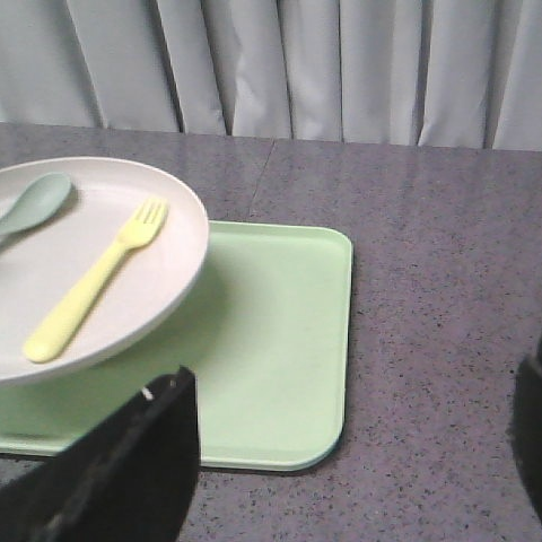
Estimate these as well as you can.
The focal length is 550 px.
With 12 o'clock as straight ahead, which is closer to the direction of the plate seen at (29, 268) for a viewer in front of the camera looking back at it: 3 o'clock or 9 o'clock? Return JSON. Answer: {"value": "3 o'clock"}
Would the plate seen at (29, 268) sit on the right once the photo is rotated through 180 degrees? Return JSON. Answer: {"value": "yes"}
